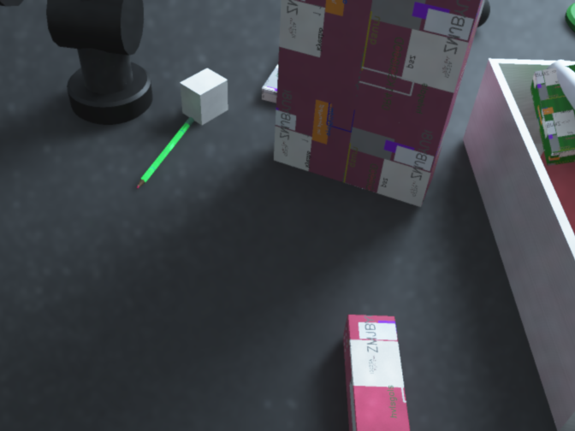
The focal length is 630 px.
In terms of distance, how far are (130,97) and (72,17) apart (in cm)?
12.0

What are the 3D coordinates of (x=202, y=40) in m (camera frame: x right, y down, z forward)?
(-0.132, -0.271, 0.966)

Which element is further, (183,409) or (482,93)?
(482,93)

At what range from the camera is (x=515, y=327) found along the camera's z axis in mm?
623

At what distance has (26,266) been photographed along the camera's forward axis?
64.3cm

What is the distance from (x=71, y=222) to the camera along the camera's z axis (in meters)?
0.688

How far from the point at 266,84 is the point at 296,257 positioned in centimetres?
29.7

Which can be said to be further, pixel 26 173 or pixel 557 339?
pixel 26 173

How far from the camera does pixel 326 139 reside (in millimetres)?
723

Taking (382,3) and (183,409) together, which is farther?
(382,3)

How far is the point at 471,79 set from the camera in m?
0.927

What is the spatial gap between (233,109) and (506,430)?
1.695 ft

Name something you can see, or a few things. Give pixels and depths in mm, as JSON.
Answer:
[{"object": "pencil", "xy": [165, 151], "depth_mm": 768}, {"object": "block", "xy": [204, 96], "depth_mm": 793}]

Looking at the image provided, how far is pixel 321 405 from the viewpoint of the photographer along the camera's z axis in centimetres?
55.3

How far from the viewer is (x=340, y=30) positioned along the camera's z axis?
62.3cm

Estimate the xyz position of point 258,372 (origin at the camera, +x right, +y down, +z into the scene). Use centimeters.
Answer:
(-2.6, 14.3, 57.2)

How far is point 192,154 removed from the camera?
779mm

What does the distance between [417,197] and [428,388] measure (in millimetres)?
237
